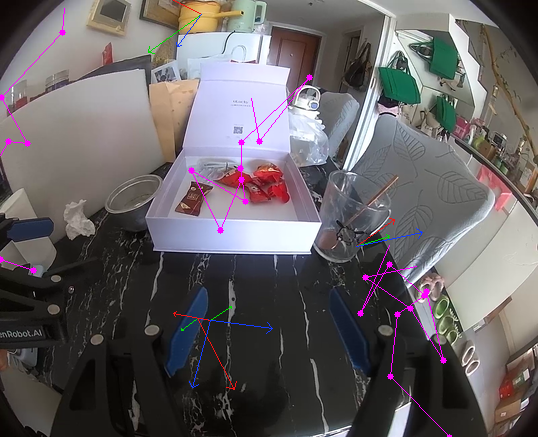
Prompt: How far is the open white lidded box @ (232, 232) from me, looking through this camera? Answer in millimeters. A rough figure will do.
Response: 248 mm

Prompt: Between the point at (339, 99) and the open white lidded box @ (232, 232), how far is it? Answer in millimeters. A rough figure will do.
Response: 819 mm

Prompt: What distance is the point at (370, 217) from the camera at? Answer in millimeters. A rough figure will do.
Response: 215 mm

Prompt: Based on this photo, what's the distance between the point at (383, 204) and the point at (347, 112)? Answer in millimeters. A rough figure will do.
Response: 507 mm

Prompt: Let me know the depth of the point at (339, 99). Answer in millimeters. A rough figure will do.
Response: 713 mm

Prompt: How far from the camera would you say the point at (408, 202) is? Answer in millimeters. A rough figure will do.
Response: 428 mm

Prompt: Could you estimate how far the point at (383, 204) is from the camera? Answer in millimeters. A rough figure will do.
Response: 244 mm

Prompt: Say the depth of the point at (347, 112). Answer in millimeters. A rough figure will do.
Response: 576 mm

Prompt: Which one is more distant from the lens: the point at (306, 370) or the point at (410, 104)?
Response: the point at (410, 104)

